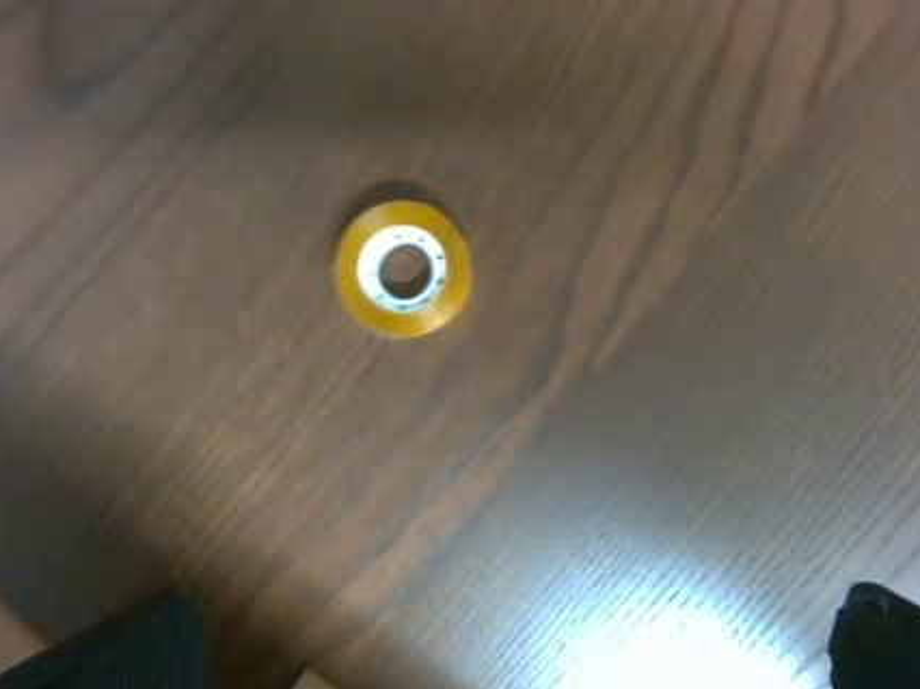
- How far to the side of the end effector does the yellow tape roll at (400, 223) lie?
[a] right 4.5 centimetres
[b] left 4.5 centimetres
- b
- What vertical correction in the tool frame aligns the tool tip with the yellow tape roll at (400, 223)?
- Up 1.2 centimetres
- remaining gripper advance to the yellow tape roll at (400, 223)?
[a] 11.0 centimetres
[b] 21.8 centimetres
- b
